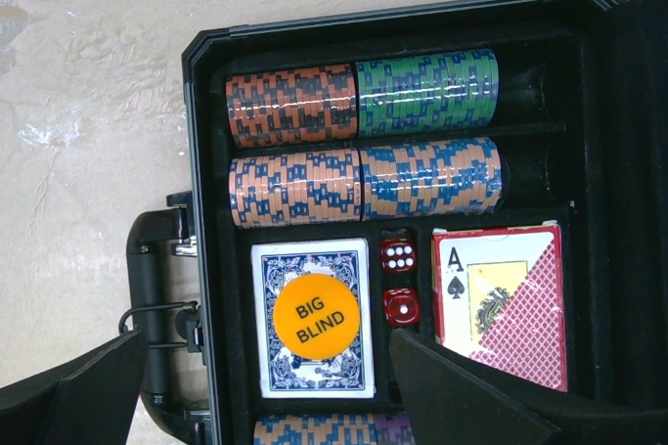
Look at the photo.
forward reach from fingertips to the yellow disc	6.3 cm
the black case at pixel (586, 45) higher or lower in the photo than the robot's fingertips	higher
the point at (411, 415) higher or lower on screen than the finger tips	lower
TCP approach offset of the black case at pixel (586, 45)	12.7 cm
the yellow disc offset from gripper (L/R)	2.6 cm right
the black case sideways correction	15.6 cm right
